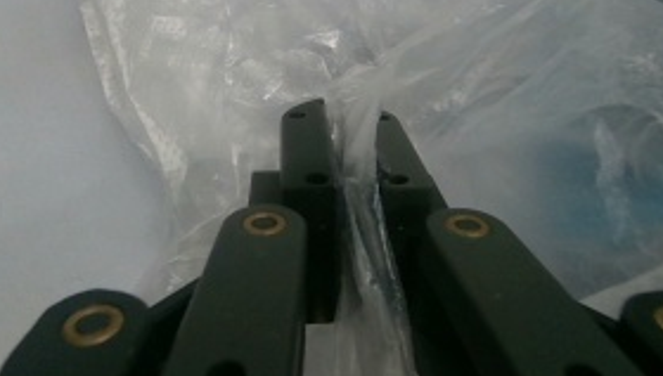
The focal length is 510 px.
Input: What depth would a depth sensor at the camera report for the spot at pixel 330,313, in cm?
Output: approx. 8.6 cm
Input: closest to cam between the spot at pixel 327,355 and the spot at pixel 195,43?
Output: the spot at pixel 327,355
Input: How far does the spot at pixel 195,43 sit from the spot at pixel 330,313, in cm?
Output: approx. 6.5 cm
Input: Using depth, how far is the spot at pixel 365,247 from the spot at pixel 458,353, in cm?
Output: approx. 2.4 cm
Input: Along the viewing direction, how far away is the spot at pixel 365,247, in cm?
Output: approx. 8.6 cm
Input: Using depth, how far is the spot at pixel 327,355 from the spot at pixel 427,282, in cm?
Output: approx. 2.2 cm
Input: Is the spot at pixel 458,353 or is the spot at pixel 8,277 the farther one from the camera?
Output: the spot at pixel 8,277
